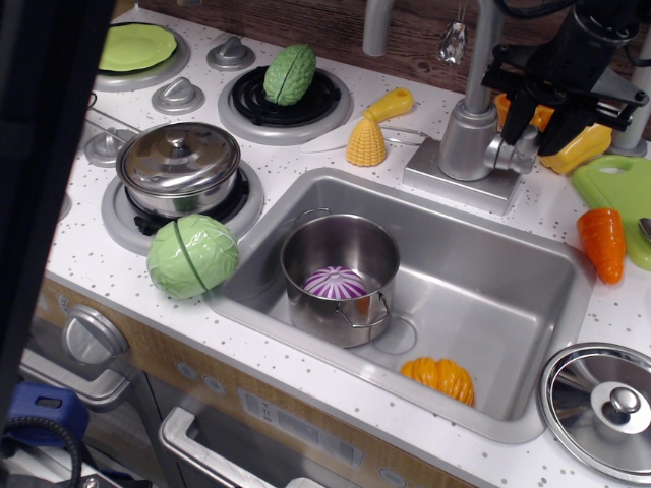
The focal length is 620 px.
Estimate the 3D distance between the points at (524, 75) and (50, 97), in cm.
34.8
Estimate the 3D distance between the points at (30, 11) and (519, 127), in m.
0.369
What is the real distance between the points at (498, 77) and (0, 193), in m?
0.354
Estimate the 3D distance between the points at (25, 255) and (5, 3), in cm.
6.1
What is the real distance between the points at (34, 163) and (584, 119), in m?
0.366
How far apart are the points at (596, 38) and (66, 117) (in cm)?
31.6
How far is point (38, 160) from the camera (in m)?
0.144
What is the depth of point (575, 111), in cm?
41.4
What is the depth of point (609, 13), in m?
0.349
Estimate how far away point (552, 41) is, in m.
0.419
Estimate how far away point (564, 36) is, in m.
0.392
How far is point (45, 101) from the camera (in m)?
0.138
